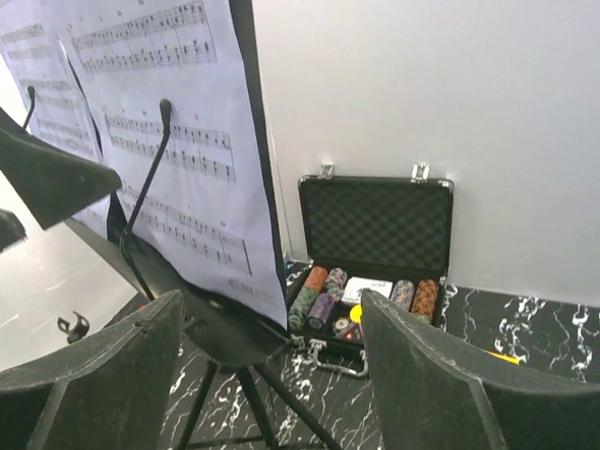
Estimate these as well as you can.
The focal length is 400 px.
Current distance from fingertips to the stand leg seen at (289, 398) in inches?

Close to 14.4 inches.

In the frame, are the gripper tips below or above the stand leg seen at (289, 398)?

The gripper tips appear above the stand leg seen at (289, 398) in the frame.

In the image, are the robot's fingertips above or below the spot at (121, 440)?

The robot's fingertips appear above the spot at (121, 440) in the image.

